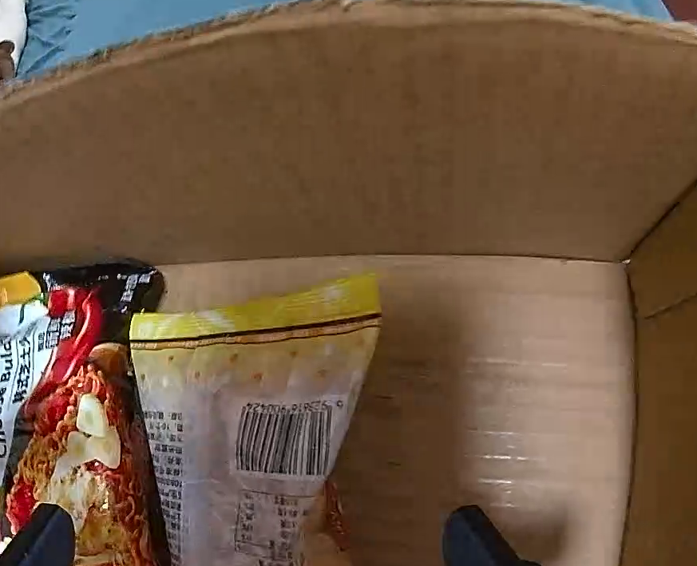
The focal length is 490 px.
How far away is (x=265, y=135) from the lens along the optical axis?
0.090 meters

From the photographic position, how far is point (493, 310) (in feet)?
0.466

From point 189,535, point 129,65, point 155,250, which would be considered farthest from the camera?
point 155,250

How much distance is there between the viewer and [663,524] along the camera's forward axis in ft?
0.346

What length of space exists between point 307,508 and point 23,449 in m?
0.092

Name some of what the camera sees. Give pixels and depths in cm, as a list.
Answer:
- noodle packet (69, 439): 12.1 cm
- box floor (500, 391): 13.6 cm
- yellow bag (261, 463): 11.1 cm

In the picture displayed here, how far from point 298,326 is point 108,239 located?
0.212 feet

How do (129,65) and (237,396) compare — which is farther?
(237,396)

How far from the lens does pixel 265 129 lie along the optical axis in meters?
0.089

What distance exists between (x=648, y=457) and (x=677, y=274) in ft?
0.173

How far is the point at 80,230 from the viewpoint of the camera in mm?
129

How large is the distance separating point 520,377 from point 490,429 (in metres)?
0.017

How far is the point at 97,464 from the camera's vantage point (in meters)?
0.119

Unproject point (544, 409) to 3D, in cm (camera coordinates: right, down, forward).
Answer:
(5.8, 3.4, 13.2)

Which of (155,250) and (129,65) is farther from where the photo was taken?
(155,250)

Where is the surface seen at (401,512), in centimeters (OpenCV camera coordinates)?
(1.7, 6.6, 13.2)

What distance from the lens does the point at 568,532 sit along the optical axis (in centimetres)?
12.1

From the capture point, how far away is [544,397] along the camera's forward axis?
0.436 feet
